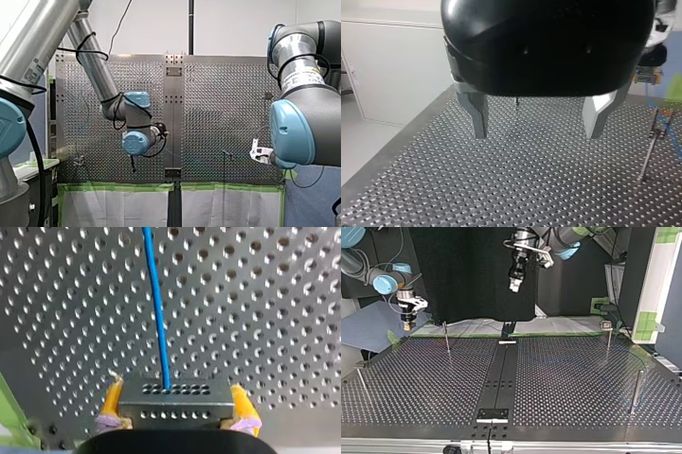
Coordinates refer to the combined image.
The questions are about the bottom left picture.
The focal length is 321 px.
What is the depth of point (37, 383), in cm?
36.0
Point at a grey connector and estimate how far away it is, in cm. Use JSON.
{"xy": [174, 395], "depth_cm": 11.9}
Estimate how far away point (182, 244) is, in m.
0.252
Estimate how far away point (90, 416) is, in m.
0.381
